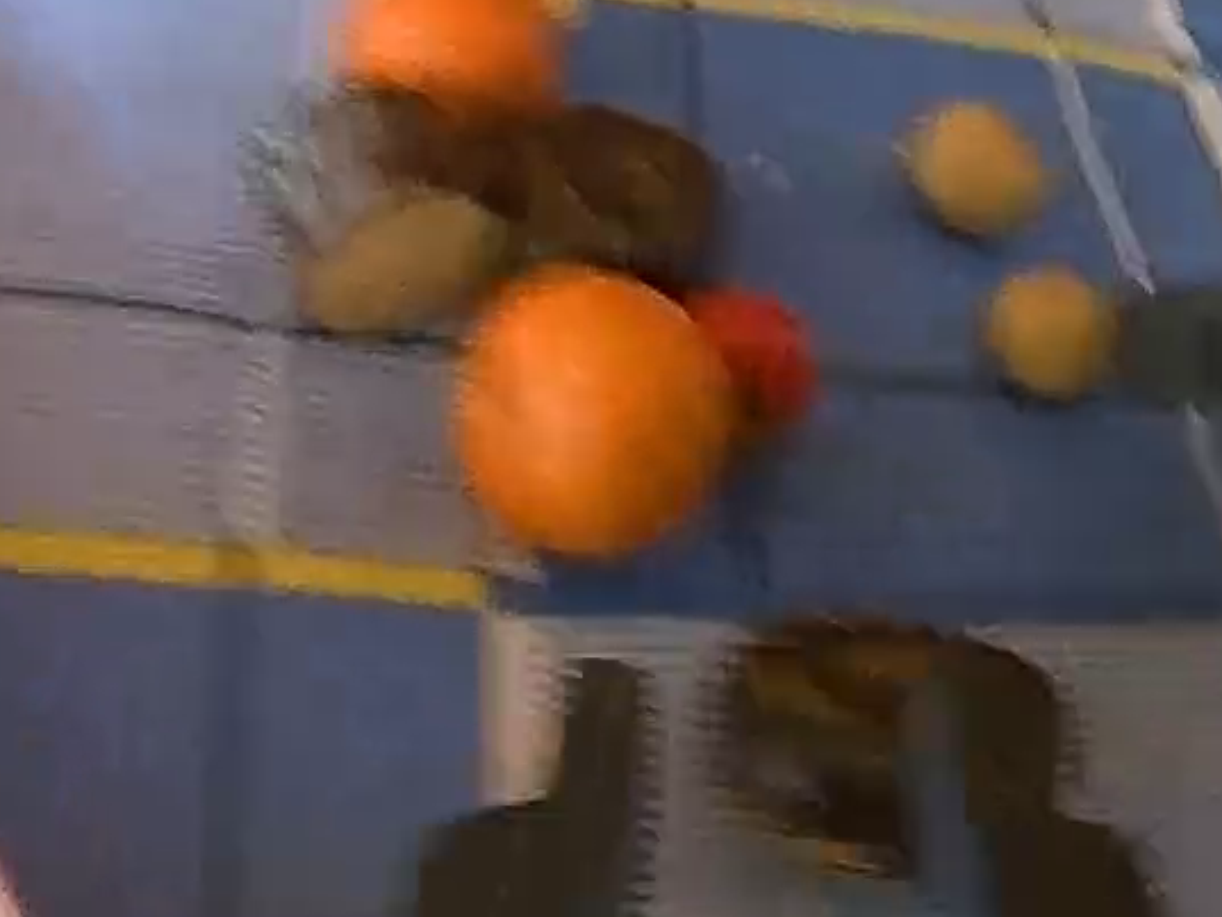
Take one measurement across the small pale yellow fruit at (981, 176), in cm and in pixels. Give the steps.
Physical span ≈ 2.9 cm
Opposite edges: (929, 114), (1022, 226)
Apparent span = √((1022 - 929)² + (226 - 114)²) = 146 px
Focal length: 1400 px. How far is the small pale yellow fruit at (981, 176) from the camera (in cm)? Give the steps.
Distance from the camera = focal length × physical span / apparent span = 1400 × 2.9 / 146 = 27.8 cm
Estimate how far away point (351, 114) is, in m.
0.21
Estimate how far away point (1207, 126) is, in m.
0.33
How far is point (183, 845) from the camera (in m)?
0.16
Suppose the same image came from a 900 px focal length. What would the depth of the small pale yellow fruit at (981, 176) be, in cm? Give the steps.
Distance from the camera = focal length × physical span / apparent span = 900 × 2.9 / 146 = 17.9 cm
